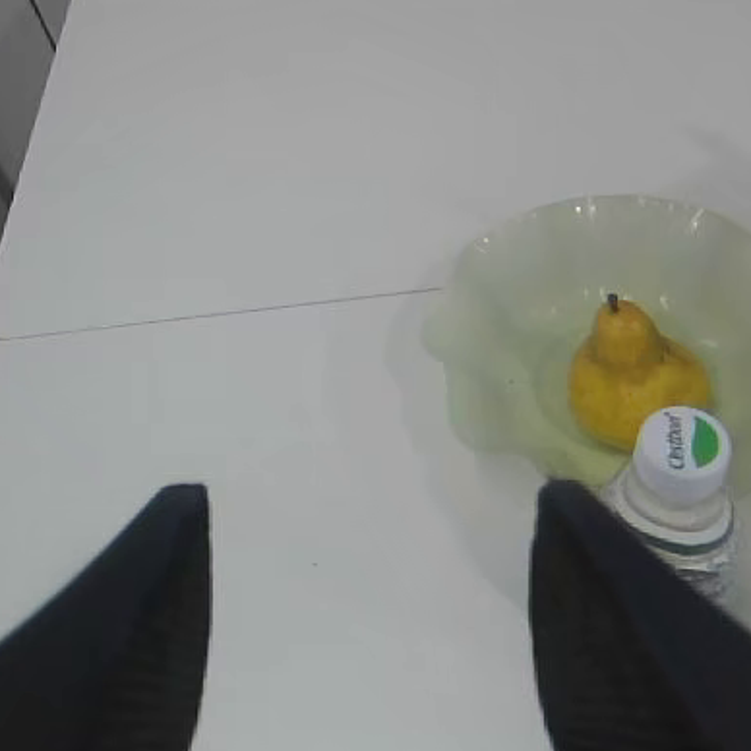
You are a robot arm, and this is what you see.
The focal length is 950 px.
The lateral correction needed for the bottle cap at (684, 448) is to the right.
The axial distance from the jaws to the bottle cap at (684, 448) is 20 centimetres.
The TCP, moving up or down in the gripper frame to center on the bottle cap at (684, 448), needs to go 10 centimetres down.
